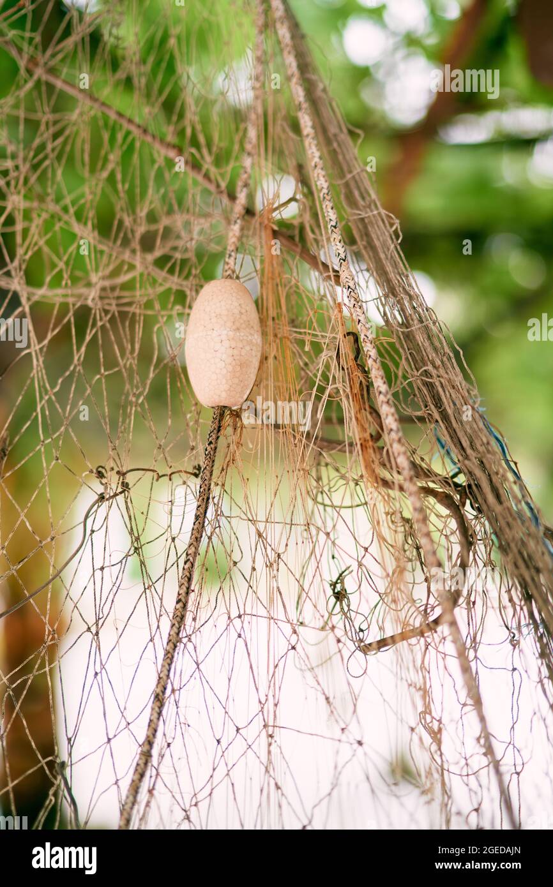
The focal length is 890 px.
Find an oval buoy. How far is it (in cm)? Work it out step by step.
Position in the image: (223, 344)
Edges: (221, 405), (225, 279)
Size in pixels = sqrt((225 - 221)^2 + (405 - 279)^2) = 126 px
Real size: about 9.5 cm
Depth = focal length * real size / size in pixels = 890 * 9.5 / 126 = 67.1 cm
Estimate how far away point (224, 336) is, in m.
0.67
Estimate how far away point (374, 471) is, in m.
0.62
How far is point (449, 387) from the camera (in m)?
0.64
